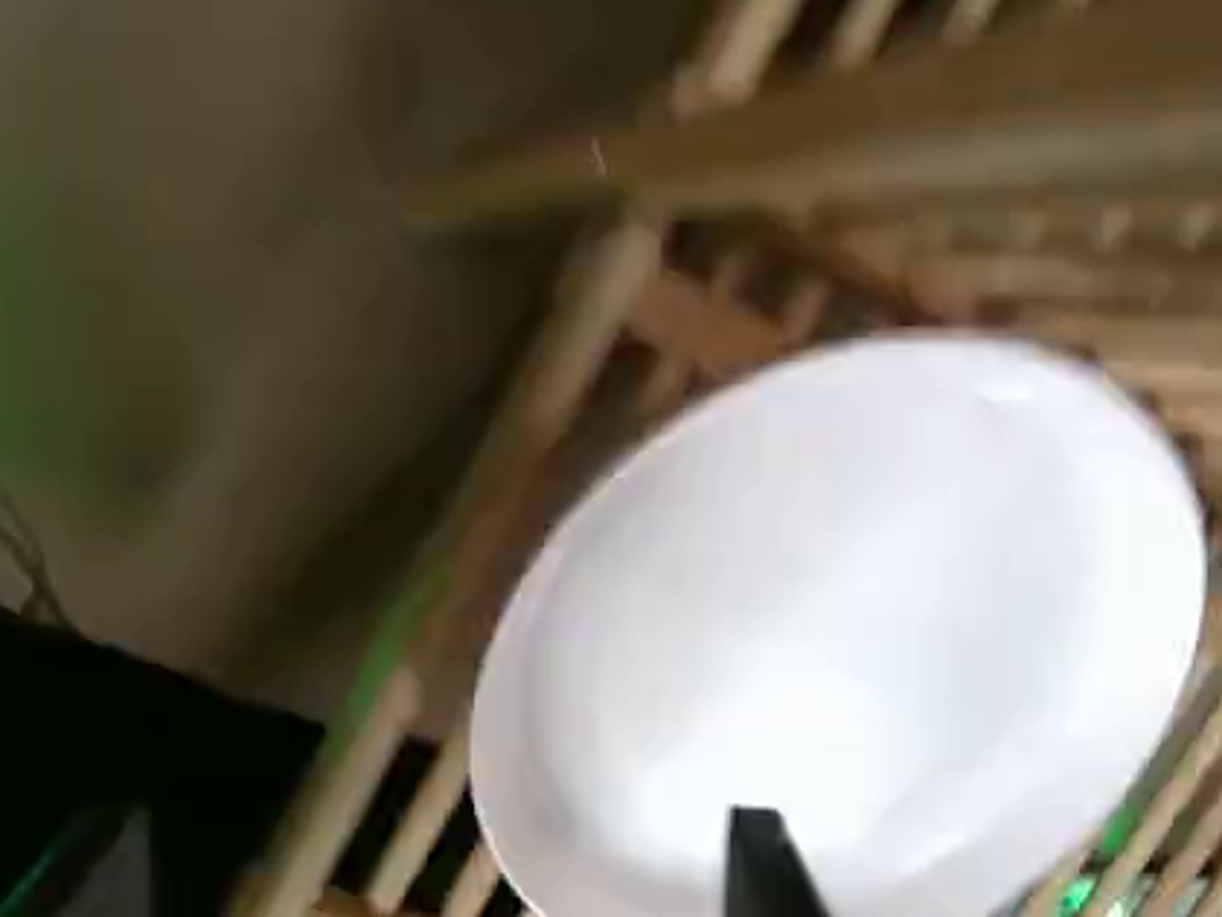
Operator: Determine whether the plate is narrower than 3 inches. Return JSON.
Robot: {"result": false}
Operator: What is the distance between the camera and the plate, in inches? Roughly is fine. Return JSON.
Robot: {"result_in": 12}
